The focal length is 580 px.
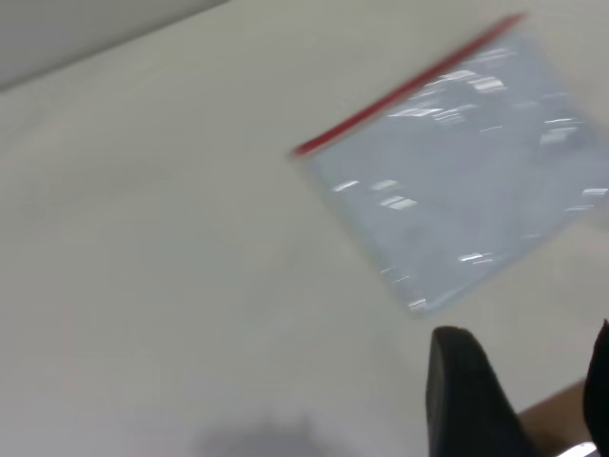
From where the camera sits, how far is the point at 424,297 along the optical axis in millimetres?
627

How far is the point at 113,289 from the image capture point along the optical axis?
621mm

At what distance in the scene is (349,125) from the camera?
67.8 centimetres

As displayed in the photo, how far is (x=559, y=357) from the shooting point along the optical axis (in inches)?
24.09

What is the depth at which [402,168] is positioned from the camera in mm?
670

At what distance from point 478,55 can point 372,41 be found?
0.422 feet

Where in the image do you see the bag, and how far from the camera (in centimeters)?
[458, 182], 66.6 centimeters

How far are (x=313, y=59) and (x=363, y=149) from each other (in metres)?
0.130

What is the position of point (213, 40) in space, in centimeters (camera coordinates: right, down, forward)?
(-11.8, -23.7, 71.3)

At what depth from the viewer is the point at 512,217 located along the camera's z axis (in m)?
0.656

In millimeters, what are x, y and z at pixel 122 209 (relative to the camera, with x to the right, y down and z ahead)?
(-209, -28, 649)

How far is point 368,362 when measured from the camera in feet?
1.988

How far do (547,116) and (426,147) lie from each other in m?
0.142

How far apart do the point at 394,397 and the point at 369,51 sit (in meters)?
0.404

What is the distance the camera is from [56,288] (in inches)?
24.40
